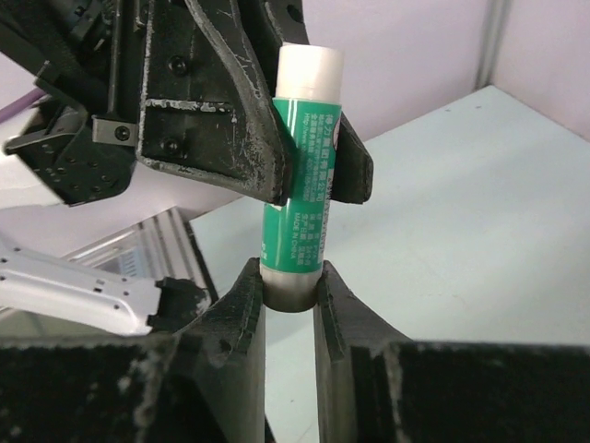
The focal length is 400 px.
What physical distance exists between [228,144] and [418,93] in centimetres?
81.9

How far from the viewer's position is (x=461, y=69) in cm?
85.2

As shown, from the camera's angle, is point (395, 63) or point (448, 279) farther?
point (395, 63)

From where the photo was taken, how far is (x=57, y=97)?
22.8cm

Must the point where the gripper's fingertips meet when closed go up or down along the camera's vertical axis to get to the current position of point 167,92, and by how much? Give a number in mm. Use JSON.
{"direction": "up", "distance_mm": 64}

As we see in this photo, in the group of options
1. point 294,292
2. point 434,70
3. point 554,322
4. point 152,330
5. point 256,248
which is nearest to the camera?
point 294,292

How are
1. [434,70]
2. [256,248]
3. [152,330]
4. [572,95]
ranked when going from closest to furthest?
1. [152,330]
2. [256,248]
3. [572,95]
4. [434,70]

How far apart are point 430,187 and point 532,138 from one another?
228 millimetres

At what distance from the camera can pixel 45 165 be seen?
25.3cm

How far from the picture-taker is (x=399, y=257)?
24.09 inches

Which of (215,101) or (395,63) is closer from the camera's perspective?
(215,101)

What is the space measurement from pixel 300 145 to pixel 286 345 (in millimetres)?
485

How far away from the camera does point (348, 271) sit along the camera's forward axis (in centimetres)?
60.8

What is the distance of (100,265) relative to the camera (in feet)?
2.293

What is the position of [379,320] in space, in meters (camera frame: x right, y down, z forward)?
(0.019, 0.022, 0.090)

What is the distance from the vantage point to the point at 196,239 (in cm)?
70.8

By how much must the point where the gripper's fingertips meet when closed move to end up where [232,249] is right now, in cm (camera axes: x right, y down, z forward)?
(-10.5, 3.0, 52.8)

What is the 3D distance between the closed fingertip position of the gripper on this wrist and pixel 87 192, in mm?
190

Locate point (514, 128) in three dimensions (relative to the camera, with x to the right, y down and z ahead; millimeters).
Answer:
(421, -177, 757)

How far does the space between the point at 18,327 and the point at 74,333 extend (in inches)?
4.43

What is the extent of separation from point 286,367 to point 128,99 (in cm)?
45.1

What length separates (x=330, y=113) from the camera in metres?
0.103

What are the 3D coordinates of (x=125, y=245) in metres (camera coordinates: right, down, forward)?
(-0.308, 0.043, 0.719)

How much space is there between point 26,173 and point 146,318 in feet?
0.724

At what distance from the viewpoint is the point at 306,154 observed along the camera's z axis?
103 millimetres

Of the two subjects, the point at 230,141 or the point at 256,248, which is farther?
the point at 256,248

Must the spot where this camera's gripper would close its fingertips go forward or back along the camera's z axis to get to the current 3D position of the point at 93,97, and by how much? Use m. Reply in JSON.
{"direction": "forward", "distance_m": 0.081}
